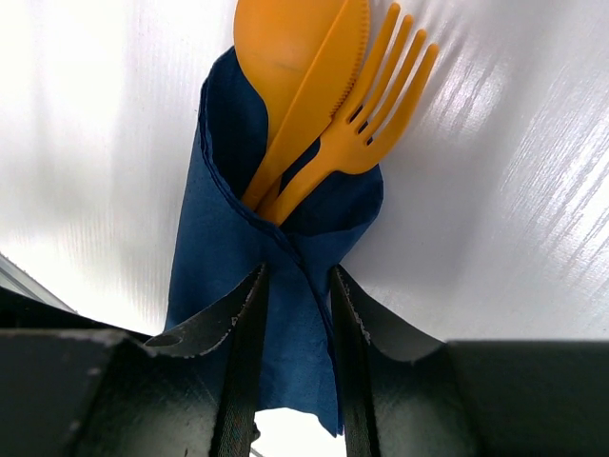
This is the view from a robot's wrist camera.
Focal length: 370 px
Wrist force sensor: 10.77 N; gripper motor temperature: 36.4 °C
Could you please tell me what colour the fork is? The fork is orange.
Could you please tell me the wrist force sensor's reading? 10.77 N
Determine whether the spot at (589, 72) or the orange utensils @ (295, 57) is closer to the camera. The spot at (589, 72).
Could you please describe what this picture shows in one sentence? A black gripper is at a folded navy napkin that holds an orange spoon, knife and fork, on a pale, shiny surface.
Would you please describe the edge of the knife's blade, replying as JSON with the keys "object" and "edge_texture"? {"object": "knife", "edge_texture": "serrated"}
